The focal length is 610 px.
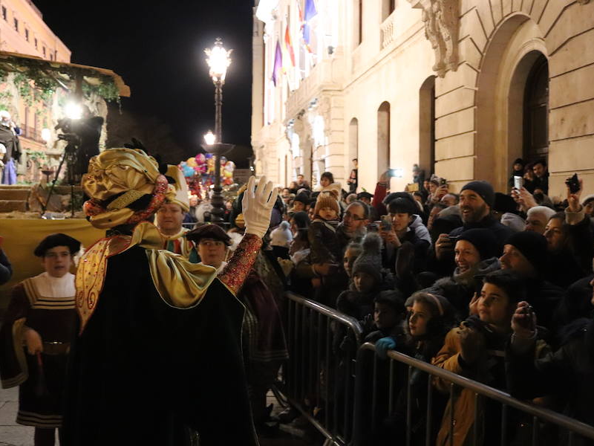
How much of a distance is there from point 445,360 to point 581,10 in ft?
23.9

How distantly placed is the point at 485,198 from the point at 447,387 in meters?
2.28

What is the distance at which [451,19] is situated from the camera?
505 inches

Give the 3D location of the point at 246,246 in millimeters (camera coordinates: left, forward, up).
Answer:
(236, 2818, -109)

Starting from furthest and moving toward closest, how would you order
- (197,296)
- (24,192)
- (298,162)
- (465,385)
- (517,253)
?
(298,162)
(24,192)
(517,253)
(465,385)
(197,296)

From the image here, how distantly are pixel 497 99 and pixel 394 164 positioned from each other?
5.89 m

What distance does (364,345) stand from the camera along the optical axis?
3993 mm

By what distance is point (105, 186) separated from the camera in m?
2.53

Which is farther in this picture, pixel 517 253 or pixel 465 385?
pixel 517 253

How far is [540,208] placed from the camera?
523 centimetres

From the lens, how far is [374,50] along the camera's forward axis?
19612mm

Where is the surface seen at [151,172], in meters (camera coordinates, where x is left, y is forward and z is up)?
(0.62, 2.59, 0.22)

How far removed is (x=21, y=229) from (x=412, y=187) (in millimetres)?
7538

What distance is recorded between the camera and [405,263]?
4.88 meters

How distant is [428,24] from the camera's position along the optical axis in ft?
43.7

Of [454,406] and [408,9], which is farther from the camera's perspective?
[408,9]

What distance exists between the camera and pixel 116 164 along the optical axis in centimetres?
253

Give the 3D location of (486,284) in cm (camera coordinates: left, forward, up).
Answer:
(-105, 337, -34)

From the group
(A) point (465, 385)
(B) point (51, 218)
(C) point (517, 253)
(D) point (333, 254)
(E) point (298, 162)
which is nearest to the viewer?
(A) point (465, 385)

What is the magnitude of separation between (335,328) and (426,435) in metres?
1.26

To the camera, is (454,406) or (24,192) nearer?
(454,406)

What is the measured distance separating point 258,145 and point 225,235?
5055 centimetres

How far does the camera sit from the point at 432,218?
721 centimetres
